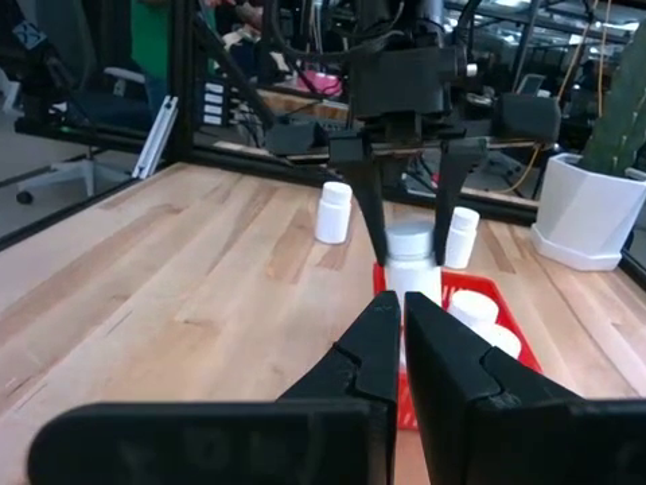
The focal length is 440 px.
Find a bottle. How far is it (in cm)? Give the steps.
Location: (334, 204)
Edge pixels: (330, 243), (337, 182)
Size in pixels = √((337 − 330)² + (243 − 182)²) = 61 px
Physical size ≈ 7.8 cm
Depth = focal length × physical size / size in pixels = 440 × 7.8 / 61 = 56.3 cm
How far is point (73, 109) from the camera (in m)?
0.769
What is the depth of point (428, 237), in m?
0.287
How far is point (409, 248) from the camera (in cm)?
28.6
